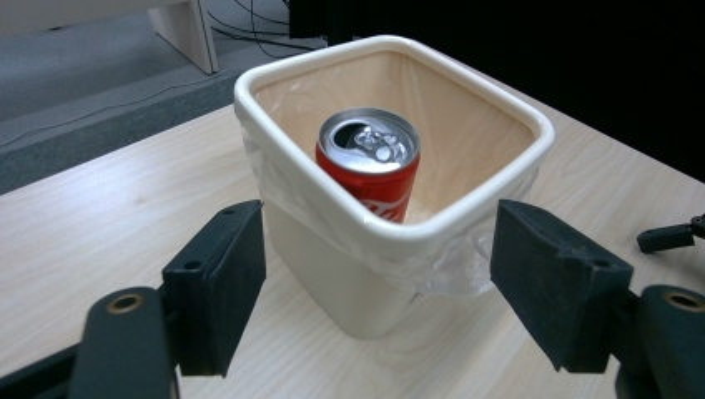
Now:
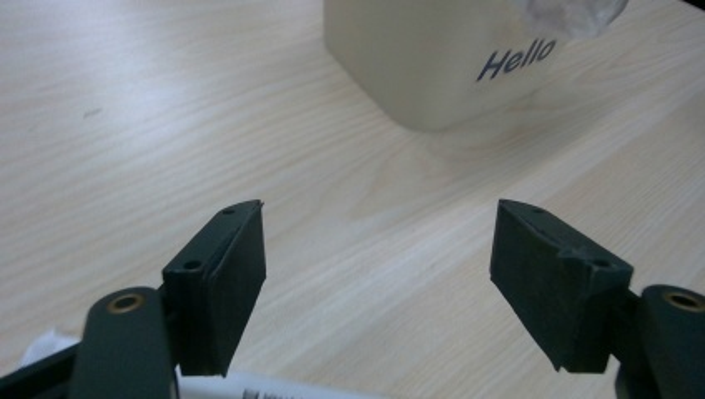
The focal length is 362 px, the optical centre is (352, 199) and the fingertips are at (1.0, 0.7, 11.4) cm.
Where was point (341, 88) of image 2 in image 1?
[292, 299]
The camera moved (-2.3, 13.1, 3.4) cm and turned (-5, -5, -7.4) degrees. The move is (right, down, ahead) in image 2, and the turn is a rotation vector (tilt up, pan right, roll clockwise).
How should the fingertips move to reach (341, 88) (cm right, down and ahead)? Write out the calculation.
Same point in image 1: (292, 299)
Lens distortion: small
Corrected for the turn = (292, 299) rotated by (5, 5, 7.4) degrees = (315, 259)
Disparity in y = 259 − 88 = 171 px
Pixels from centre = 259 − 199 = 60 px
Depth = (focal length × move down − pixels from centre × move ahead) ÷ disparity = (362 × 13.1 − 60 × 3.4) ÷ 171 = (4742.2 − 204) ÷ 171 = 4538.2 ÷ 171 = 26.5 cm
Right of the camera = (x − centre x) × depth ÷ focal length = (341 − 352) × 26.5 ÷ 362 = -0.8 cm
Down from the camera = (y − centre y) × depth ÷ focal length = (88 − 199) × 26.5 ÷ 362 = -8.1 cm
From the fingertips = (right, down, depth) − fingertips = (-0.8, -8.1, 26.5) − (1.0, 0.7, 11.4) = (-1.8, -8.8, 15.1) cm
Is that point where the fingertips would close? no
